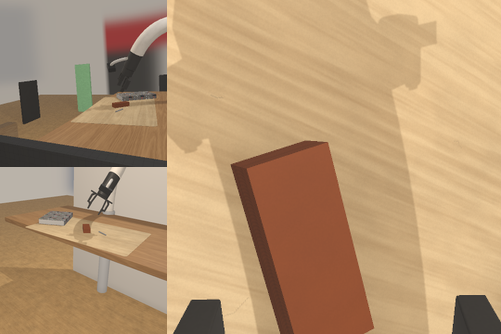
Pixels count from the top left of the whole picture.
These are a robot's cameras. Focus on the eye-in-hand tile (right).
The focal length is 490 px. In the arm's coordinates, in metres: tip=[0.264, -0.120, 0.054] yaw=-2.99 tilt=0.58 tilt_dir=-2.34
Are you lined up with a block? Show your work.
Block: pixel (303, 240)
Where the gripper would land: (224, 237)
Offset right in the picture ≈ 0.026 m
Offset up in the picture ≈ 0.000 m
Picture right, in the arm's axes = (cos(yaw), sin(yaw)) = (cos(-2.99), sin(-2.99)) = (-0.989, -0.151)
Picture up, in the arm's axes = (-sin(yaw), cos(yaw)) = (0.151, -0.989)
Move = offset right · picture right + offset up · picture up = 0.026 · (-0.989, -0.151) + 0.000 · (0.151, -0.989) = (-0.026, -0.004) m
Target = tip + move = (0.264, -0.120) + (-0.026, -0.004) = (0.238, -0.124) m
Length of the move = √((-0.026)² + (-0.004)²) = 0.026 m
Lined up (within 0.02 m)? 0.026 ≥ 0.02, so no
